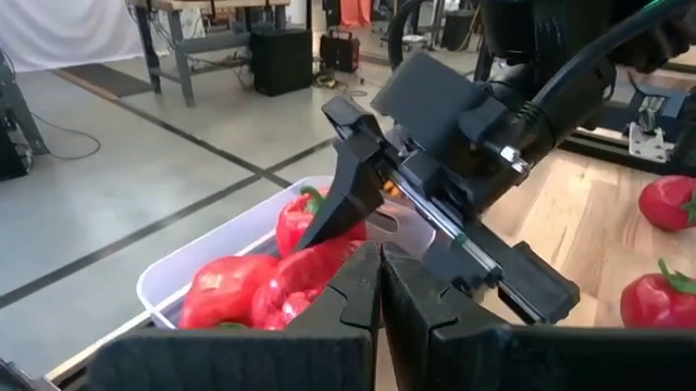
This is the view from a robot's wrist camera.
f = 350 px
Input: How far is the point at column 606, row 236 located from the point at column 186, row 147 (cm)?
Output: 258.2 centimetres
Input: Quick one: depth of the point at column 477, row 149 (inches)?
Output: 5.5 inches
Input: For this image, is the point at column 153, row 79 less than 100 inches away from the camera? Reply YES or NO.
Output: NO
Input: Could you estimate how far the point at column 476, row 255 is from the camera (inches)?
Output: 6.6 inches
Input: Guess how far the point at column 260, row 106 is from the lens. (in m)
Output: 3.275 metres
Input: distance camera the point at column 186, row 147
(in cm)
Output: 250.1 centimetres
